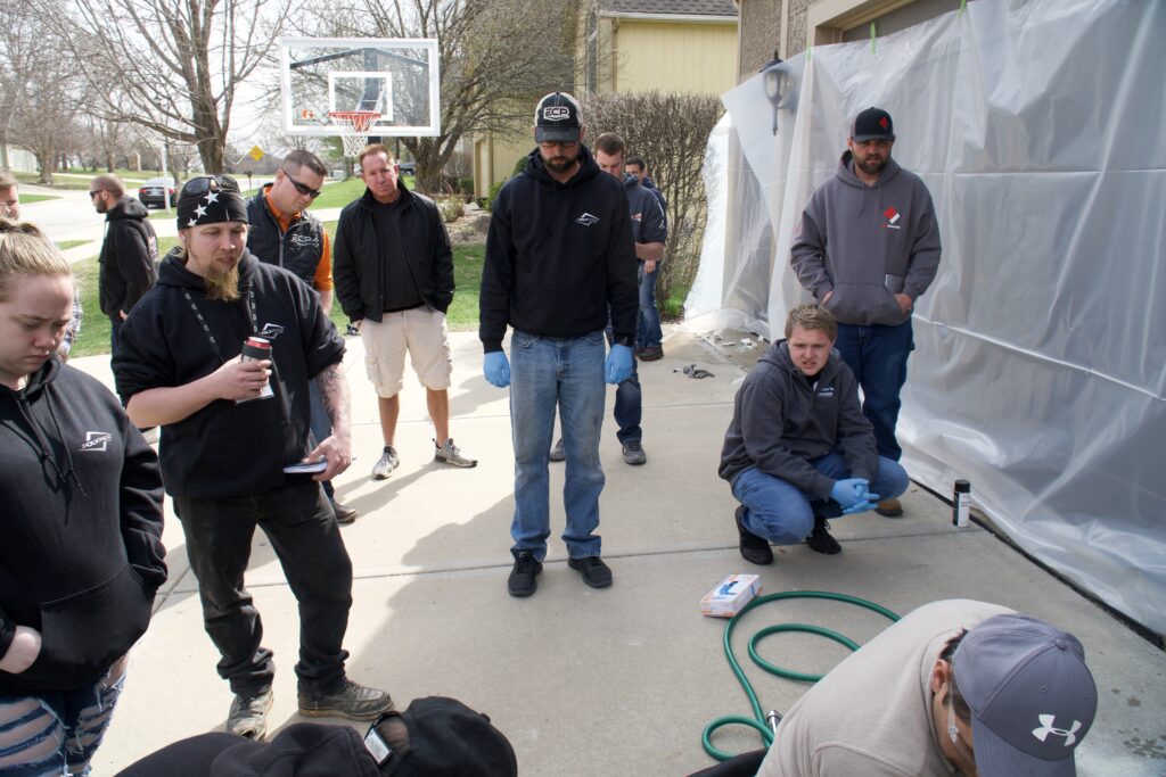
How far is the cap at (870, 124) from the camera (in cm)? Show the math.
Opposite edges: (850, 133), (894, 134)
Real size across the line of sight: about 17.9 cm
Size in pixels = sqrt((894 - 850)^2 + (134 - 133)^2) = 44 px
Focal length: about 870 px
Distance from the camera = focal length * real size / size in pixels = 870 * 17.9 / 44 = 353.9 cm
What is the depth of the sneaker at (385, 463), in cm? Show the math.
Opposite edges: (393, 446), (375, 480)
Real size across the line of sight: about 21.6 cm
Size in pixels = sqrt((393 - 375)^2 + (480 - 446)^2) = 38 px
Distance from the camera = focal length * real size / size in pixels = 870 * 21.6 / 38 = 494.5 cm
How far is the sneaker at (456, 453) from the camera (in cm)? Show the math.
Opposite edges: (434, 451), (478, 462)
Real size across the line of sight: about 25.9 cm
Size in pixels = sqrt((478 - 434)^2 + (462 - 451)^2) = 45 px
Distance from the camera = focal length * real size / size in pixels = 870 * 25.9 / 45 = 500.7 cm
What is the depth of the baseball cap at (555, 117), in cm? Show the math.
Opposite edges: (557, 91), (557, 141)
Real size across the line of sight: about 17.7 cm
Size in pixels = 141 - 91 = 50 px
Distance from the camera = focal length * real size / size in pixels = 870 * 17.7 / 50 = 308.0 cm
